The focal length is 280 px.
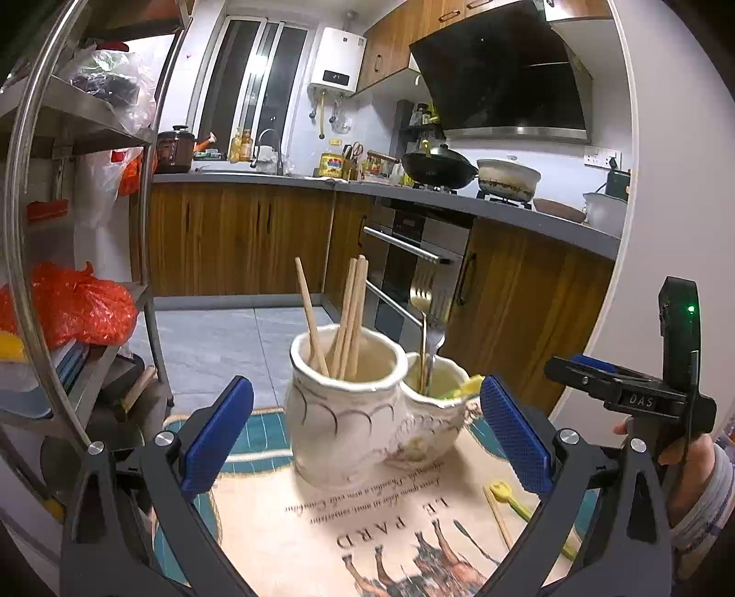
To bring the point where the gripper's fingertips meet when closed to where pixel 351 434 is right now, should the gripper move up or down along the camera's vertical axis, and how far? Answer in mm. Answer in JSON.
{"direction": "down", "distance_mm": 54}

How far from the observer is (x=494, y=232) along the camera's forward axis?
0.625 m

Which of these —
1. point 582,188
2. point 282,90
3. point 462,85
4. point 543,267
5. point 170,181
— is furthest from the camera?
point 282,90

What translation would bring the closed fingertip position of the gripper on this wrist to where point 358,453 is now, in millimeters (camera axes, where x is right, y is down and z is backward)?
(-3, 72, -49)

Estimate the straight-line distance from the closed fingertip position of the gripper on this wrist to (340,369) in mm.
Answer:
100

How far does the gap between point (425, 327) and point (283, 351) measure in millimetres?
1124

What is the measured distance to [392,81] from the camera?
1.339m

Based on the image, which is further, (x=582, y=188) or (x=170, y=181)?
(x=170, y=181)

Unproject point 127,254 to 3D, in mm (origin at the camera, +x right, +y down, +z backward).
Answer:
(-1289, -260, -1125)

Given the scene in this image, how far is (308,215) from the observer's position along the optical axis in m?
1.536

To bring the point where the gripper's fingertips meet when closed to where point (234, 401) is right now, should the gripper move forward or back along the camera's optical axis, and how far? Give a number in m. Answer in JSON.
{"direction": "back", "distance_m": 0.039}

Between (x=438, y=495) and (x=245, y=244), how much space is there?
151.3cm

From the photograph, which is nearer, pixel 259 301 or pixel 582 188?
pixel 582 188

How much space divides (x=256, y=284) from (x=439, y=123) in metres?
1.433

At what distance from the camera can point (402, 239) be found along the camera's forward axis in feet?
3.219

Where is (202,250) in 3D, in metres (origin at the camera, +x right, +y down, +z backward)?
(-0.878, -0.277, -1.348)

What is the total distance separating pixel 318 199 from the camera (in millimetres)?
1520

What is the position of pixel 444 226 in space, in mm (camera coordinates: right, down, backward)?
(238, -222, -785)

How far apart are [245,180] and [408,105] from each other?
1236 mm

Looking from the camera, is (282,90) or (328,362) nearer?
(328,362)

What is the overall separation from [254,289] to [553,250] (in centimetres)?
150.4

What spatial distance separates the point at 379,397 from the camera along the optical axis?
174 mm

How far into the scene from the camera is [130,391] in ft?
1.800

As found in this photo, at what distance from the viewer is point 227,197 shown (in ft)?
4.262

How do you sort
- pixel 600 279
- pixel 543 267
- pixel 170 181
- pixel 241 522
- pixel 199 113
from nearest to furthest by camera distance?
1. pixel 241 522
2. pixel 600 279
3. pixel 543 267
4. pixel 170 181
5. pixel 199 113

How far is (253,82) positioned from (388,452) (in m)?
2.383

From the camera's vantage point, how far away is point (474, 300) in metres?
0.697
